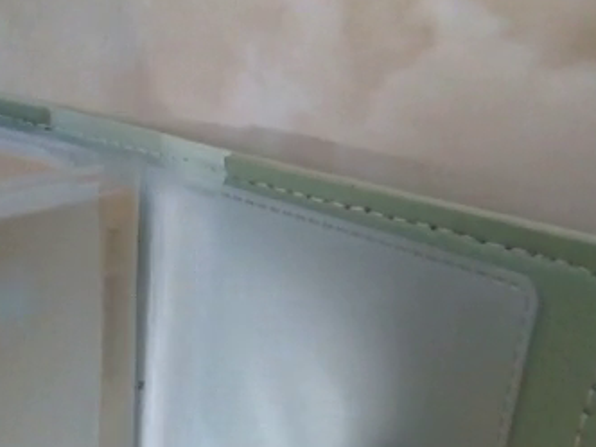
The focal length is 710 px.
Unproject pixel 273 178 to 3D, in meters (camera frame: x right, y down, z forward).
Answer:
(-0.003, -0.006, 0.102)

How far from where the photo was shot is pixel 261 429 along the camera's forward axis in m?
0.110

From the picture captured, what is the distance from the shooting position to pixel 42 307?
0.107 m

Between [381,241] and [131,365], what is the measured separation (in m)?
0.057

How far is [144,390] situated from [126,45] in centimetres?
5.8

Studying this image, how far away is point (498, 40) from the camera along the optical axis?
82 millimetres

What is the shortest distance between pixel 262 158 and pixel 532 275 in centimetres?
4.2

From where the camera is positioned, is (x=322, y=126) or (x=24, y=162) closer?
(x=322, y=126)

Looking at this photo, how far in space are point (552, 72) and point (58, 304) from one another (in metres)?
0.077

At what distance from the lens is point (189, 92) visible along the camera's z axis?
110 millimetres

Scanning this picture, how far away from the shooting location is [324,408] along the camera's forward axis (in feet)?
0.334

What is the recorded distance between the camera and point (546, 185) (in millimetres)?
80

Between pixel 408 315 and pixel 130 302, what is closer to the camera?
pixel 408 315

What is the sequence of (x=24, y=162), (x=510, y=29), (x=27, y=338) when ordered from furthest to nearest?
(x=24, y=162) > (x=27, y=338) > (x=510, y=29)

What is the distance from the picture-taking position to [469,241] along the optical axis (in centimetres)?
8.6

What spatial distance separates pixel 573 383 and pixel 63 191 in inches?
3.07

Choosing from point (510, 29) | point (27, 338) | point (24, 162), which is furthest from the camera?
point (24, 162)

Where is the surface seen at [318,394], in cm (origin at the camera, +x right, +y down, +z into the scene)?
(0.3, 2.5, 10.2)

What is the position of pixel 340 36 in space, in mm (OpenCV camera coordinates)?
(6, -24, 94)

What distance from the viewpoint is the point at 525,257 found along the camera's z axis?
0.270 feet

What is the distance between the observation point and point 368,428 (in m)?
0.098

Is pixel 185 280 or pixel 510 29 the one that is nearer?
pixel 510 29
